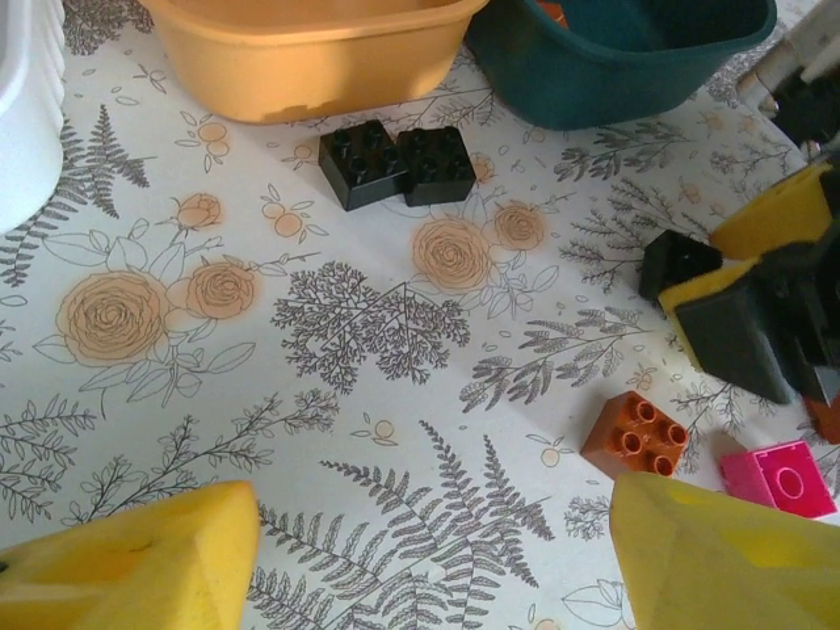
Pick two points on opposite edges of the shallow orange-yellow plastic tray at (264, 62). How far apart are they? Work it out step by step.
Physical span ≈ 12.9 cm
Edge pixels: (171, 61), (452, 61)
Span in pixels = 452 - 171 = 281 px
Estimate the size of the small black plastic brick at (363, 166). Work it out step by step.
Physical span ≈ 3.5 cm
Edge pixels: (347, 128), (377, 200)
Span in pixels = √((377 - 347)² + (200 - 128)²) = 78 px
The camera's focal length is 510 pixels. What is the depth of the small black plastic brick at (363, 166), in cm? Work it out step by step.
Distance = focal length × physical span / span in pixels = 510 × 3.5 / 78 = 22.9 cm
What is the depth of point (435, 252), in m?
0.246
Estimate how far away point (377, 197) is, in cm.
24.5
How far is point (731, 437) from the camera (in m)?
0.245
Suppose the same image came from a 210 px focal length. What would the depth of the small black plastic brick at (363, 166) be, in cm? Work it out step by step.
Distance = focal length × physical span / span in pixels = 210 × 3.5 / 78 = 9.4 cm
